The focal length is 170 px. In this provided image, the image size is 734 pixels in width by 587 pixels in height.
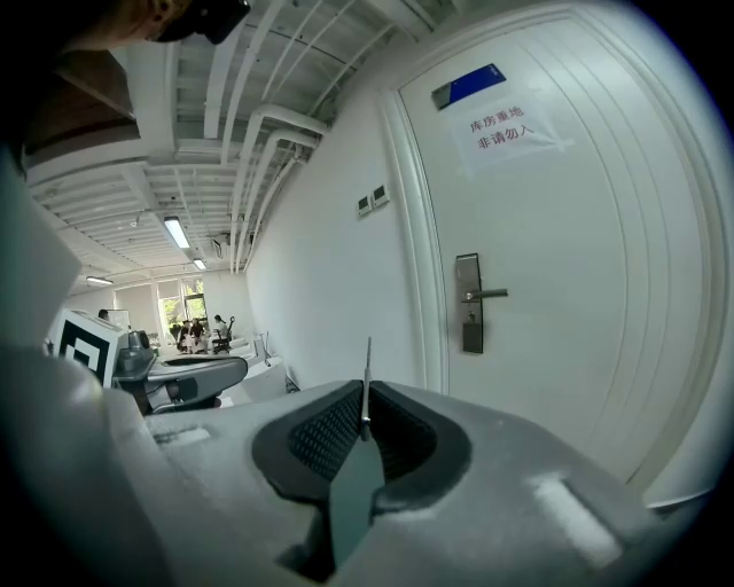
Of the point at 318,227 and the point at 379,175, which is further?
the point at 318,227

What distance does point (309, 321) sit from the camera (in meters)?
1.461

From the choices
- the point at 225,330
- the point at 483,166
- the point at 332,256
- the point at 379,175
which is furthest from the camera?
the point at 225,330

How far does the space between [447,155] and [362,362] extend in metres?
1.061

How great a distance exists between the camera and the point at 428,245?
1.938 ft

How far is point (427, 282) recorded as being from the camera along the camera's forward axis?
24.04 inches

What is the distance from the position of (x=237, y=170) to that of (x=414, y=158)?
147.0cm

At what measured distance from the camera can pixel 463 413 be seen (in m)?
0.060

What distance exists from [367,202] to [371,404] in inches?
33.21

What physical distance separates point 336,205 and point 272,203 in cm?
163.6

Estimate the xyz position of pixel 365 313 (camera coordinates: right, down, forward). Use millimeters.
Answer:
(-18, 100, 898)

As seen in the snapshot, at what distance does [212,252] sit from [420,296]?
4.947 metres

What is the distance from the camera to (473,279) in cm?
49.3

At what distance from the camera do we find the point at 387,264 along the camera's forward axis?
746 millimetres

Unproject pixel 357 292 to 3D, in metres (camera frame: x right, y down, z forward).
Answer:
(-0.061, -0.008, 0.923)

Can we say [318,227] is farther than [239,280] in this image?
No

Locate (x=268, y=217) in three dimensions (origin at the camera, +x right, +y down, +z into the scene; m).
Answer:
(-1.408, -1.092, 2.141)

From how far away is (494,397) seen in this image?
1.540 feet

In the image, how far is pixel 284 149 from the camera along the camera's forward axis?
106.5cm

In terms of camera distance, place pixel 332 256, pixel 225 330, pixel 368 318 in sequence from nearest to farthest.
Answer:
pixel 368 318
pixel 332 256
pixel 225 330

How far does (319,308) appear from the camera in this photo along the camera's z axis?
50.44 inches

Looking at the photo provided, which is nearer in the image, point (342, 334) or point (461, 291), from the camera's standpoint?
point (461, 291)

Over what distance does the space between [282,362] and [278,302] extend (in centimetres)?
94.1
